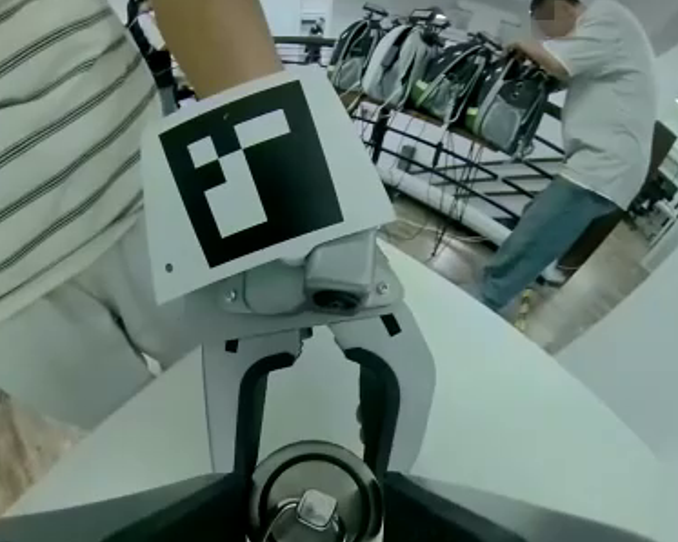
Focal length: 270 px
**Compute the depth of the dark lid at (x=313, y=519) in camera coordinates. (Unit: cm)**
6.2 cm or so.

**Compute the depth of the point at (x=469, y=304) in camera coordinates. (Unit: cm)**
34.4 cm or so.

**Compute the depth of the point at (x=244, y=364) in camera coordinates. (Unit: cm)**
11.5 cm or so.

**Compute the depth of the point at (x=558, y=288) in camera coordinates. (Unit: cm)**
184.7 cm or so.

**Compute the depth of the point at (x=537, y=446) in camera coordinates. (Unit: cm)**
22.1 cm or so.

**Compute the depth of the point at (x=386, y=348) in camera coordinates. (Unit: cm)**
12.1 cm or so.

